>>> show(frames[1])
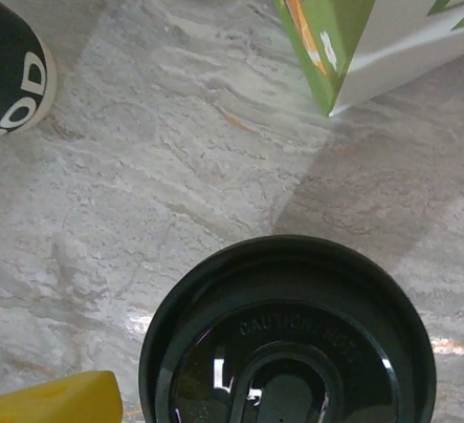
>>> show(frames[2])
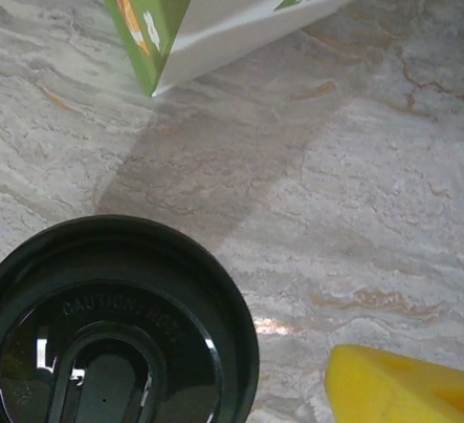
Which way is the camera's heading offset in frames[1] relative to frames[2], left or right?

left

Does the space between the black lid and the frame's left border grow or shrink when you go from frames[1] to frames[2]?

shrink

